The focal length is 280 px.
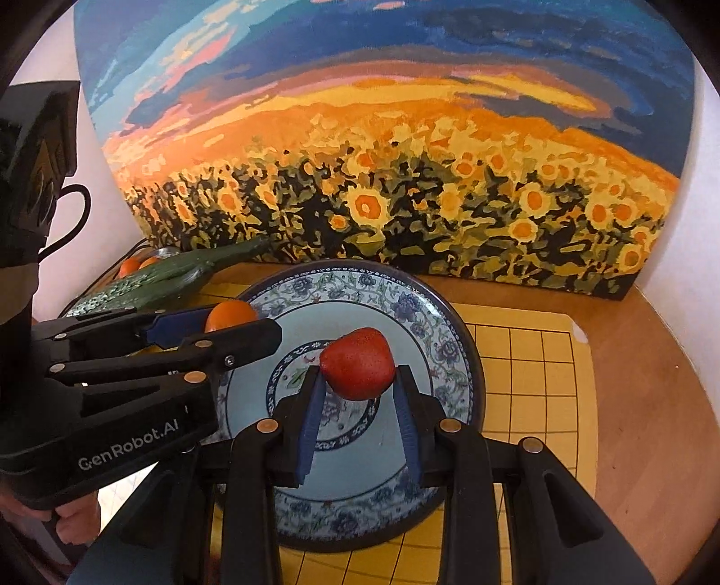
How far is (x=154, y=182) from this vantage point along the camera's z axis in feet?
0.606

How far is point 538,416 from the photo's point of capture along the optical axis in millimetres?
123

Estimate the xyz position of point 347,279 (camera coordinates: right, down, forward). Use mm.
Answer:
(-9, -15, 186)

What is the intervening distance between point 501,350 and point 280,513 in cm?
15.6

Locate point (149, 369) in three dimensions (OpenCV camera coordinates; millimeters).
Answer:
(-68, 22, 68)

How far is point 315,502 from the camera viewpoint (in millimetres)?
111

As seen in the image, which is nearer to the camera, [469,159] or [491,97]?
[491,97]

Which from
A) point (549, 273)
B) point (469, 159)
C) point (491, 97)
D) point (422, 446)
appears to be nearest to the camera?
point (422, 446)

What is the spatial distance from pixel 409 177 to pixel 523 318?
11.6cm

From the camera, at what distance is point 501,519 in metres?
0.095

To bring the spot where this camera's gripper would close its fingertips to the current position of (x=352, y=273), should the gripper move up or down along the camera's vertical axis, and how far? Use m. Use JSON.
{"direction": "up", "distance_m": 0.055}

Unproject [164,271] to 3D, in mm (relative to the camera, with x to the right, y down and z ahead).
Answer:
(-156, -24, 179)

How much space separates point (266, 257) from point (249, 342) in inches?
5.14

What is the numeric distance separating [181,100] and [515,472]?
26.4 centimetres

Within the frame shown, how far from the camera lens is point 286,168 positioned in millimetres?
158

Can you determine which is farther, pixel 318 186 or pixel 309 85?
pixel 318 186

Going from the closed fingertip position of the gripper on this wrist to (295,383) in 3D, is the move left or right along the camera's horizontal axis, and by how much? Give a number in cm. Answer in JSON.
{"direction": "left", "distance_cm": 4.0}

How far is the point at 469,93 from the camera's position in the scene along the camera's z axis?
99mm

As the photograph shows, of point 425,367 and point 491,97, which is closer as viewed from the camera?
point 491,97

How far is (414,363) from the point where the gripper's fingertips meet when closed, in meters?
0.036

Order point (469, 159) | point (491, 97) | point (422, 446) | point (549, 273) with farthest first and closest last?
point (549, 273) → point (469, 159) → point (491, 97) → point (422, 446)

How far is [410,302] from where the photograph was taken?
16.8 centimetres

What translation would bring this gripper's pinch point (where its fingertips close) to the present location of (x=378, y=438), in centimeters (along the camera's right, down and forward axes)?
(0.8, 3.4, 0.0)

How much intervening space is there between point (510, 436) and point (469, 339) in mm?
60

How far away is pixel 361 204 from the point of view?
168mm

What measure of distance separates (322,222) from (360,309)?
0.217 ft

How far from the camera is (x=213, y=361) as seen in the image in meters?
0.090
